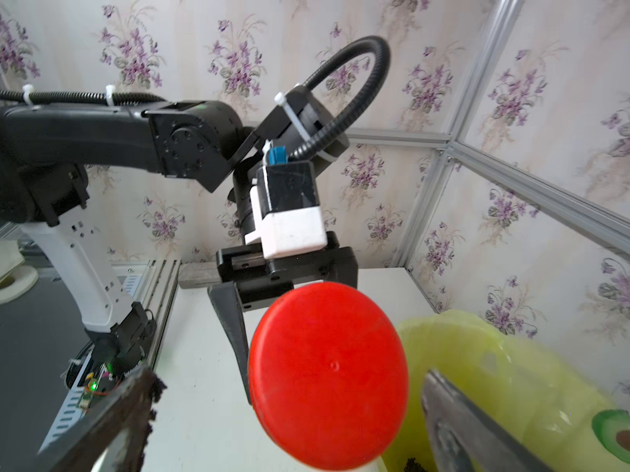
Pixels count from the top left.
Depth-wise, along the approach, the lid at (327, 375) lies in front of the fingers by 1.4 cm.
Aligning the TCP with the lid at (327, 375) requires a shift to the right.
